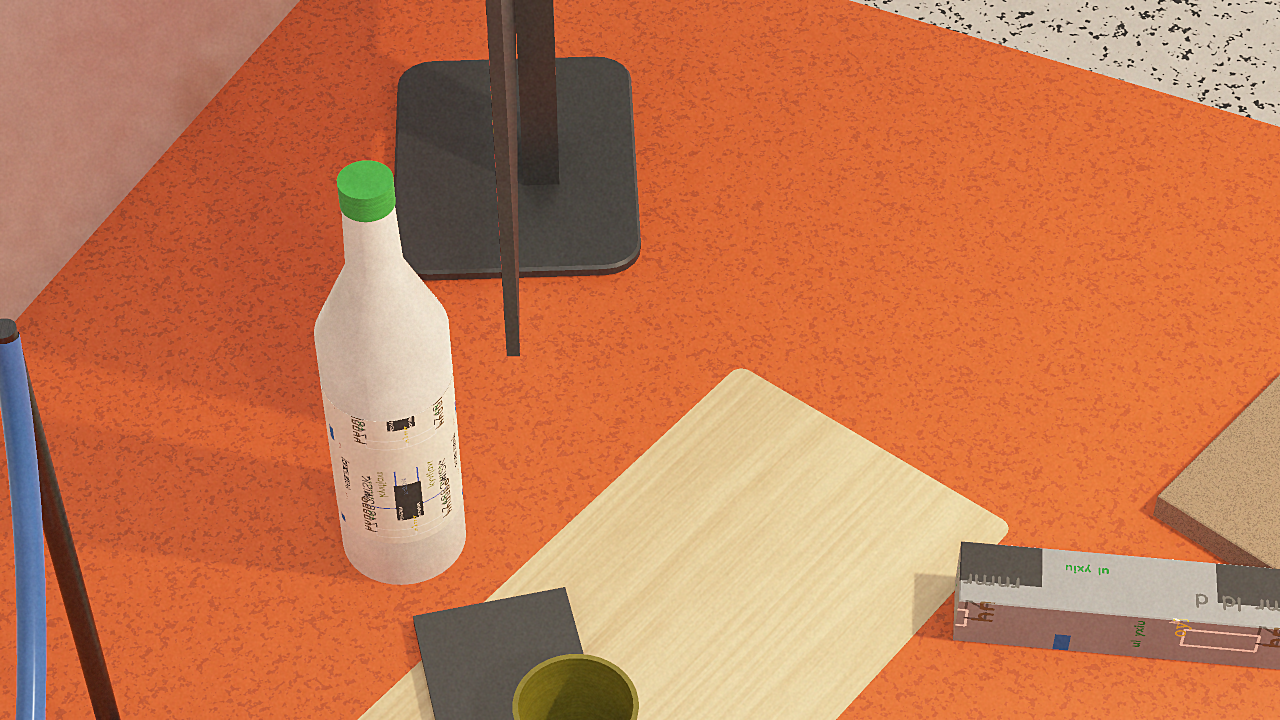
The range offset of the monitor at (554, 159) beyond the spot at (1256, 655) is 26 cm.
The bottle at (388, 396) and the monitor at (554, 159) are 38 cm apart.
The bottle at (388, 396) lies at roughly 141 cm from the camera.
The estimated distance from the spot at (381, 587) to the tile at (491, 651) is 9 cm.
